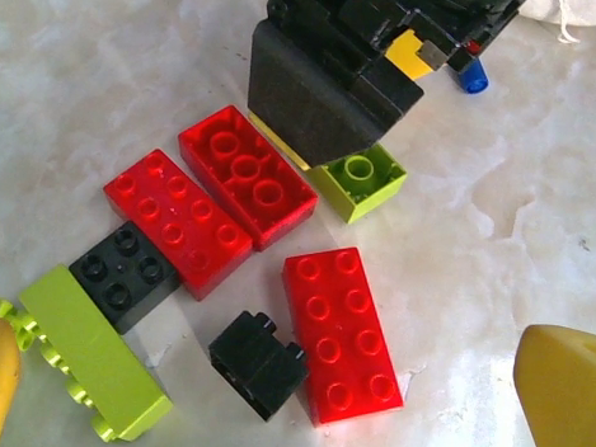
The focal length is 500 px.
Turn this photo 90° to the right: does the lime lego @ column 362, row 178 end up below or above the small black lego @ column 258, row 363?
below
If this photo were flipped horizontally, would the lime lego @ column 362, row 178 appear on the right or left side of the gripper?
left
